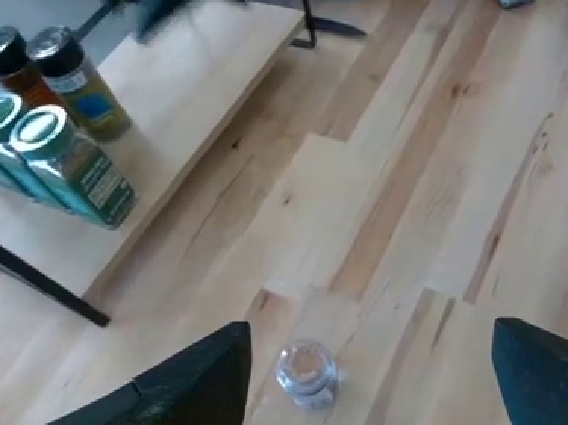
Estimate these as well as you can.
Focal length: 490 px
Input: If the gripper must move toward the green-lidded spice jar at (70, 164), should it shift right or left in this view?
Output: Left
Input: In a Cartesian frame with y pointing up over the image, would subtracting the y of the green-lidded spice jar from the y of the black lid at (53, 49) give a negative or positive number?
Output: Positive
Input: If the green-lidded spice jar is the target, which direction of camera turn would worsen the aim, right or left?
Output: Right
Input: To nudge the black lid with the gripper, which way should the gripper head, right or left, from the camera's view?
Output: Left
